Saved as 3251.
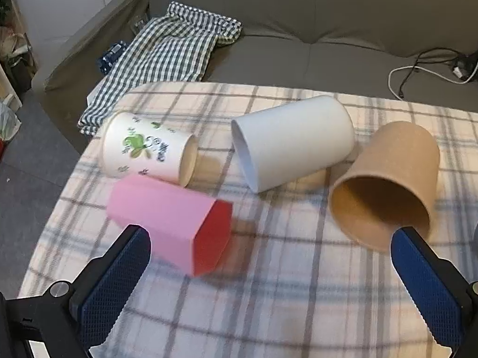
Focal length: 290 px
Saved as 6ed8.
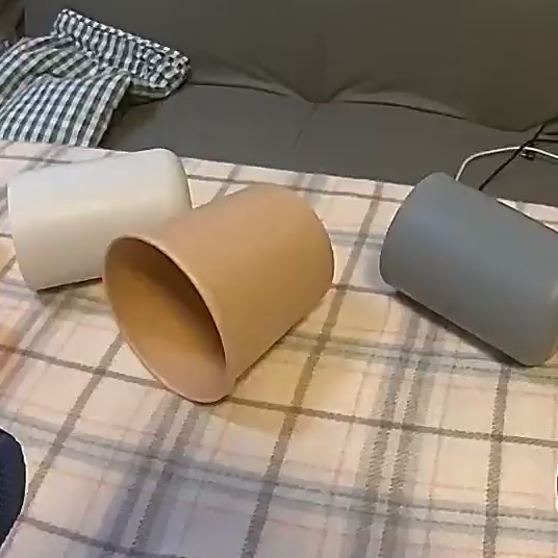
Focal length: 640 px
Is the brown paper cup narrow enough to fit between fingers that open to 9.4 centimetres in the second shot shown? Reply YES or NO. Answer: YES
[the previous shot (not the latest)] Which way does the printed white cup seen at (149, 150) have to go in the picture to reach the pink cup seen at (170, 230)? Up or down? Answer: down
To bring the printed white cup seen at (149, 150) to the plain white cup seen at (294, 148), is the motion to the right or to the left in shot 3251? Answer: right
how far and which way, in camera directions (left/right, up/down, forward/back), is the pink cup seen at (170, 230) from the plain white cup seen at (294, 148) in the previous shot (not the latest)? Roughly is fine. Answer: left by 9 centimetres, down by 6 centimetres and back by 5 centimetres
